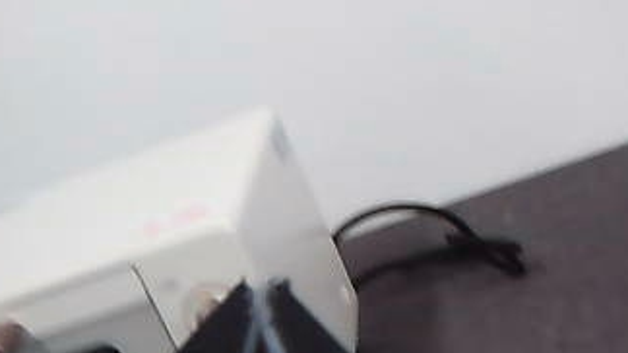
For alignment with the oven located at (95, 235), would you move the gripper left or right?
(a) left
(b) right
(a) left
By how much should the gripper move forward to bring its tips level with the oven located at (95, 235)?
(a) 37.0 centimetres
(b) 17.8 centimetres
(a) 37.0 centimetres
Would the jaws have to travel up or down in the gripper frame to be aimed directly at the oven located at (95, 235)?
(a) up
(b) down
(b) down
